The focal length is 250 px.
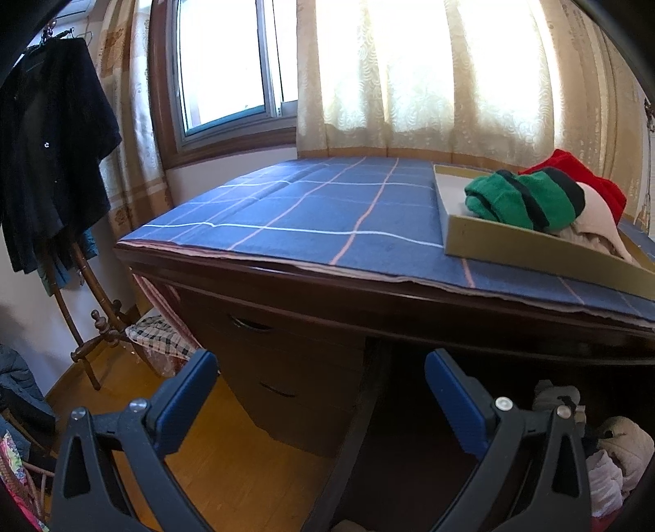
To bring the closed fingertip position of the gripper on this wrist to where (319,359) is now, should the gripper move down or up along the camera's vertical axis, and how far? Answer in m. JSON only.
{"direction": "down", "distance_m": 0.060}

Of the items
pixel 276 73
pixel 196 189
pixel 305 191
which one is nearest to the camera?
pixel 305 191

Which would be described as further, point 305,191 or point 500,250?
point 305,191

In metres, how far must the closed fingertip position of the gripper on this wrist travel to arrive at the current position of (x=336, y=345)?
0.135

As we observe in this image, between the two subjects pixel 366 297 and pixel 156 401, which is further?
pixel 366 297

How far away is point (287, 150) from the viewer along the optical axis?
0.735m

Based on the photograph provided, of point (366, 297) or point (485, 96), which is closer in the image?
point (366, 297)

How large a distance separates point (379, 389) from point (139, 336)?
102.9 cm

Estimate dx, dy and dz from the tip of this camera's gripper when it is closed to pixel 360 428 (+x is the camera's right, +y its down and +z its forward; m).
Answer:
(0.026, 0.061, 0.009)

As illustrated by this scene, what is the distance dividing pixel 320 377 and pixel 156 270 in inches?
9.79

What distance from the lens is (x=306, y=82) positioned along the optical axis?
533 millimetres

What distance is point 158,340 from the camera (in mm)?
818

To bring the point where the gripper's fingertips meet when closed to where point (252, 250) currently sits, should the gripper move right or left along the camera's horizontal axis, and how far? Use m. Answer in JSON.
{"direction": "left", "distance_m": 0.053}

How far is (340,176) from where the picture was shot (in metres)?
0.405

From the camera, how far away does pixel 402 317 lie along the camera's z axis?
0.510ft

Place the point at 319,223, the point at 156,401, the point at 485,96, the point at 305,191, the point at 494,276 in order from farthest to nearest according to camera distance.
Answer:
the point at 485,96
the point at 305,191
the point at 319,223
the point at 494,276
the point at 156,401

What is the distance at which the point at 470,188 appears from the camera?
0.202 meters

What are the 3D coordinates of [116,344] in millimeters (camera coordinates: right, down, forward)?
(-1009, 321, 901)

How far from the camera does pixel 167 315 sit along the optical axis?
1.342ft

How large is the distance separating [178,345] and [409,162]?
3.206 feet

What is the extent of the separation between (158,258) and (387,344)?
9.75 inches

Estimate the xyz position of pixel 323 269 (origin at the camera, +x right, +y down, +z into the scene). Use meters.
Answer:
(0.002, -0.007, 0.164)

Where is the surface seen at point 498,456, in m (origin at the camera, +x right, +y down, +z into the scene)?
(0.047, 0.046, 0.040)

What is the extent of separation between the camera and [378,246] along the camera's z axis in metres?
0.180

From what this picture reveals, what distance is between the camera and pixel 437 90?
0.437 meters

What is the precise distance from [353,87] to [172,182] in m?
0.979

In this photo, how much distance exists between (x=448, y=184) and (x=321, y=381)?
0.332m
